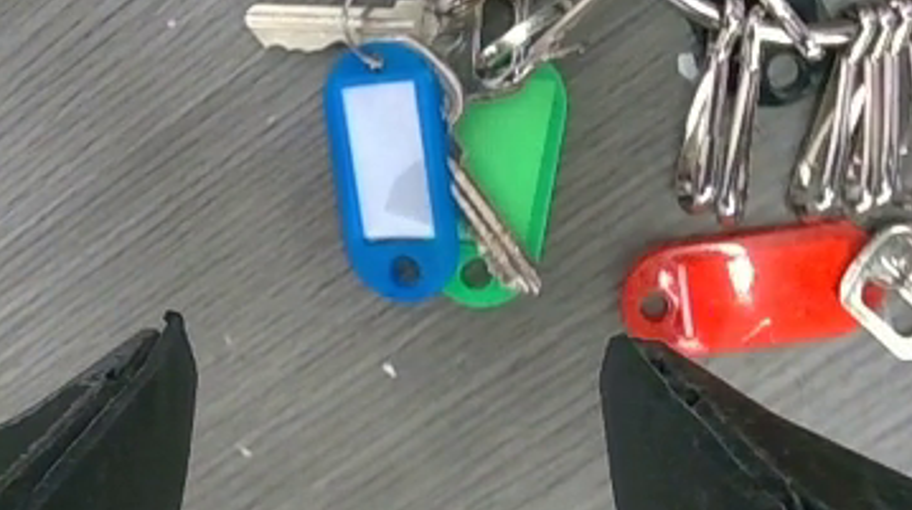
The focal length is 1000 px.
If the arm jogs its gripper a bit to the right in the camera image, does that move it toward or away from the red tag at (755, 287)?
toward

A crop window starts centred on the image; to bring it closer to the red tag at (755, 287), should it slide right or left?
right

